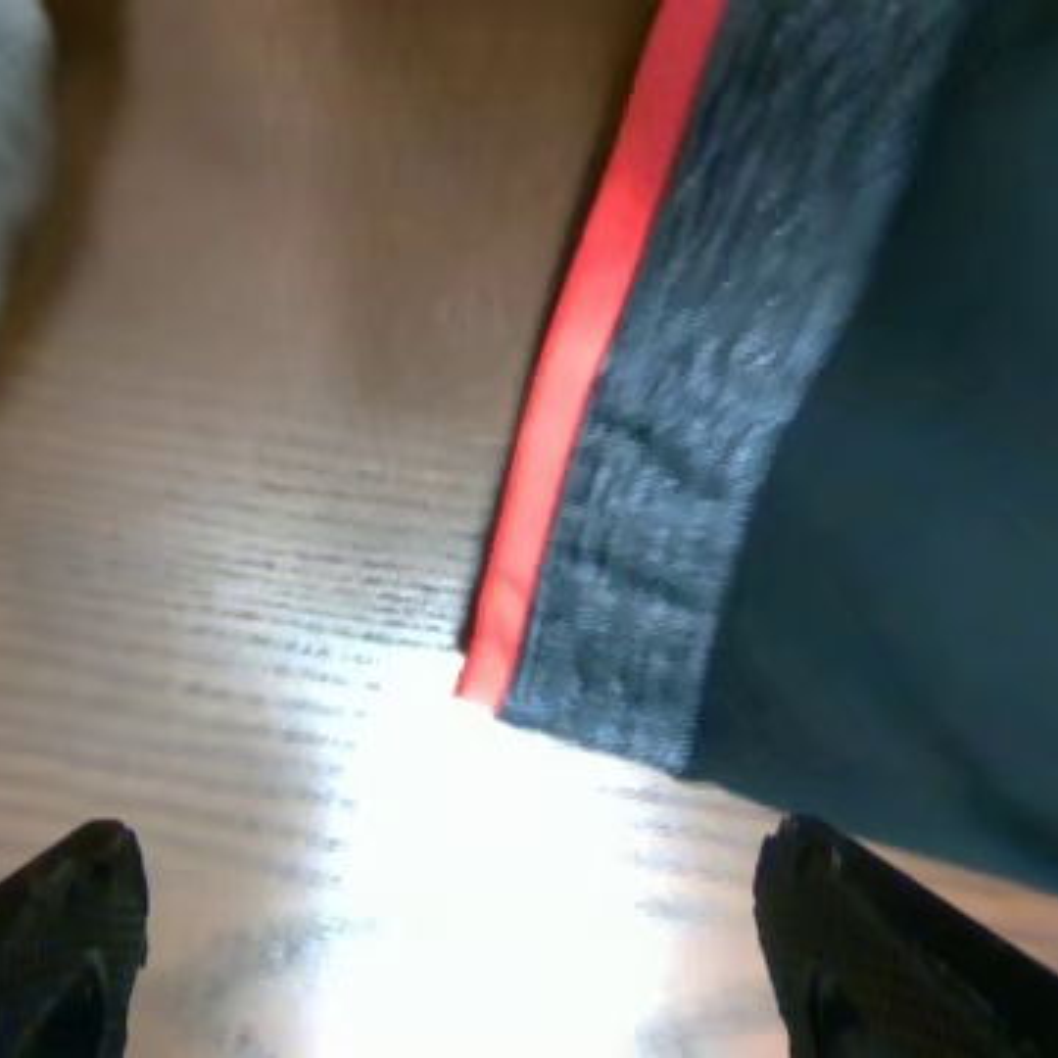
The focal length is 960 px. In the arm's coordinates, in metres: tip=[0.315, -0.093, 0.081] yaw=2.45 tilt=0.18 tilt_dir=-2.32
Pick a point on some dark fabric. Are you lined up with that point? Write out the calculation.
Dark fabric: at (821, 69)
Where the gripper would land: (443, 570)
Gap right in the image ≈ 0.062 m
Gap up in the image ≈ 0.089 m
Image right, in the arm's axes = (cos(yaw), sin(yaw)) = (cos(2.45), sin(2.45)) = (-0.770, 0.638)
Image up, in the arm's axes = (-sin(yaw), cos(yaw)) = (-0.638, -0.770)
Move = gap right × image right + gap up × image up = 0.062 × (-0.770, 0.638) + 0.089 × (-0.638, -0.770) = (-0.105, -0.029) m
Target = tip + move = (0.315, -0.093) + (-0.105, -0.029) = (0.210, -0.122) m
Distance to move = √((-0.105)² + (-0.029)²) = 0.109 m
Lined up (within 0.02 m)? 0.109 ≥ 0.02, so no
